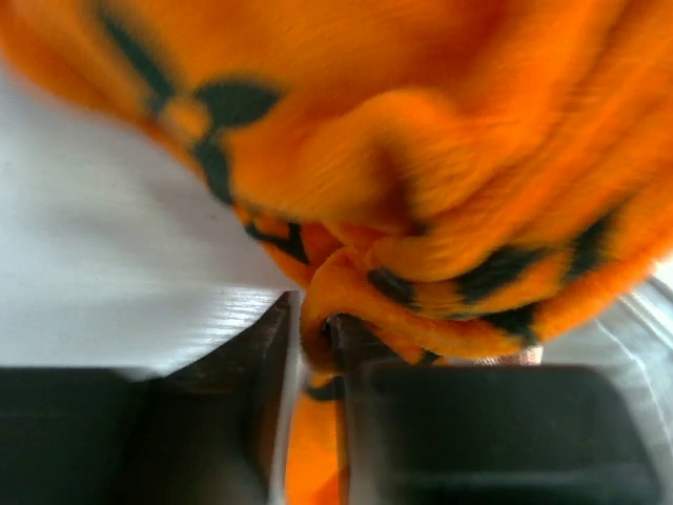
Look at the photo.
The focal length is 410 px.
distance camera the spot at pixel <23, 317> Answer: 16.3 cm
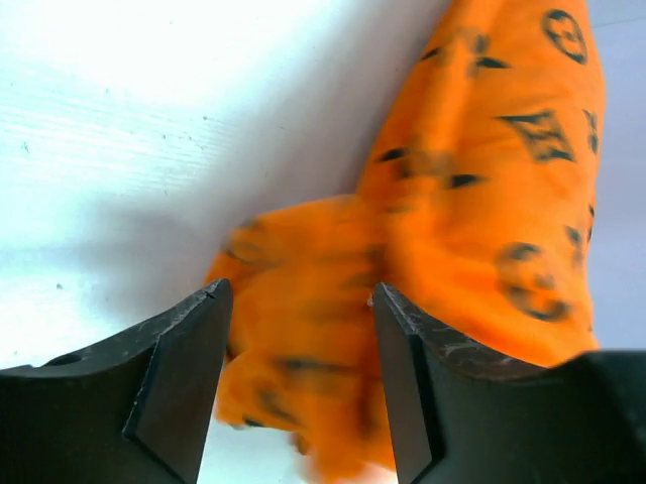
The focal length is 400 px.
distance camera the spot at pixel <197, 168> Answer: 28.6 cm
